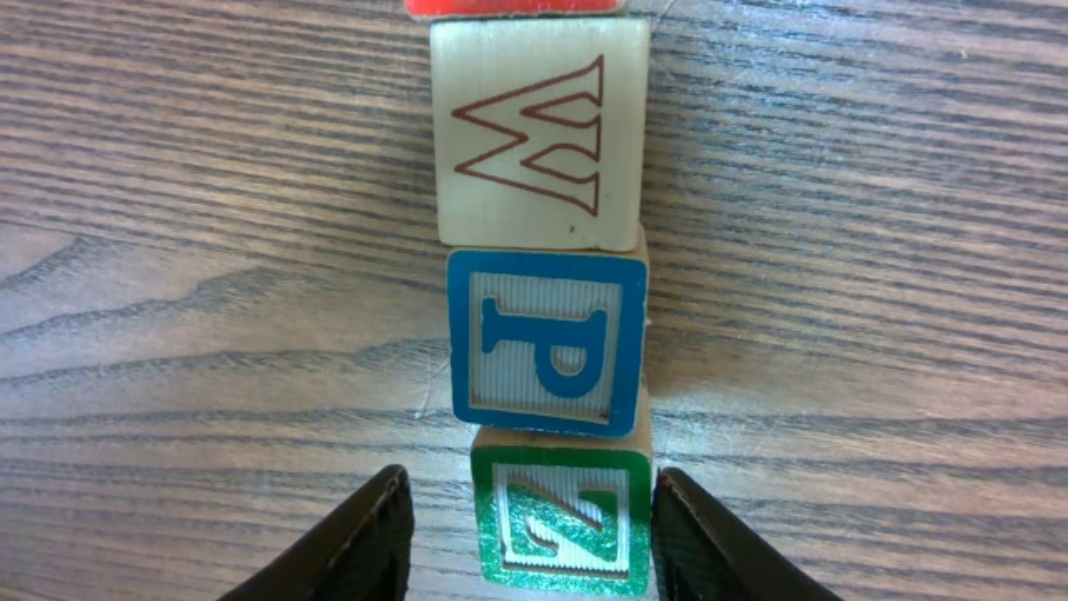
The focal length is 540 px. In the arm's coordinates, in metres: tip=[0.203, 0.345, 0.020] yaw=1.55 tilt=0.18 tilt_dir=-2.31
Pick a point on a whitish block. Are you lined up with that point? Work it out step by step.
Whitish block: pixel (539, 80)
Spot straight below the gripper: (527, 496)
Offset right in the picture ~ 0.003 m
Offset up in the picture ~ 0.067 m
Picture right, in the arm's axes = (cos(yaw), sin(yaw)) = (cos(1.55), sin(1.55)) = (0.021, 1.000)
Picture up, in the arm's axes = (-sin(yaw), cos(yaw)) = (-1.000, 0.021)
Move = offset right * picture right + offset up * picture up = 0.003 * (0.021, 1.000) + 0.067 * (-1.000, 0.021) = (-0.067, 0.004) m
New position = tip + move = (0.203, 0.345) + (-0.067, 0.004) = (0.136, 0.349) m
Distance to move = sqrt((-0.067)**2 + 0.004**2) = 0.067 m
Lined up (within 0.02 m)? 0.067 >= 0.02, so no
